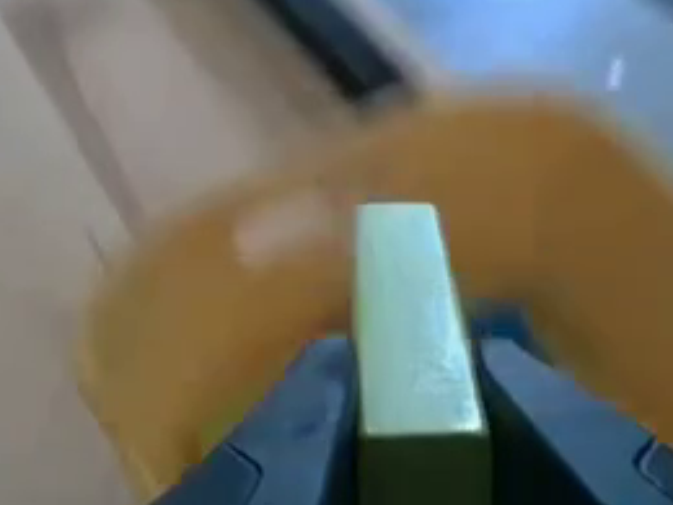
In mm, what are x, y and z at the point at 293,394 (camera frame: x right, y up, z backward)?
(-4, -15, -88)

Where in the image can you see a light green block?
[410, 418]

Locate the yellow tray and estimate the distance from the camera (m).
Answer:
(537, 252), 0.249 m

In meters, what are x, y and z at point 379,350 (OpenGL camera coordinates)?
(0.005, -0.012, -0.101)

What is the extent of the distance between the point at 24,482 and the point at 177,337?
0.072 meters

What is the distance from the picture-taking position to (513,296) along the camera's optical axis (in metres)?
0.259

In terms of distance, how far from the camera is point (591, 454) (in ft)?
0.239

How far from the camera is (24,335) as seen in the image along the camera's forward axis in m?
0.257

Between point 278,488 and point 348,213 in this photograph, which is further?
point 348,213

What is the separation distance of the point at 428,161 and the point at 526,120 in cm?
2.8

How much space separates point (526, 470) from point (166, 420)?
133 millimetres

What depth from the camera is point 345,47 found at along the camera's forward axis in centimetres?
32.3

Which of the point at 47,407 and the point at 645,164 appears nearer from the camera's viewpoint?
the point at 645,164

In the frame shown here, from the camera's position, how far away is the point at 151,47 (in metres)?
0.336

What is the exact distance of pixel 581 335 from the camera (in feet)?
0.818

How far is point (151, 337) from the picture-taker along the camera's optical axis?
0.189m

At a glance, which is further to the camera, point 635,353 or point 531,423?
point 635,353

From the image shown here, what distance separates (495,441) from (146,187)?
0.226 meters

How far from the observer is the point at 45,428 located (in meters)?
0.240
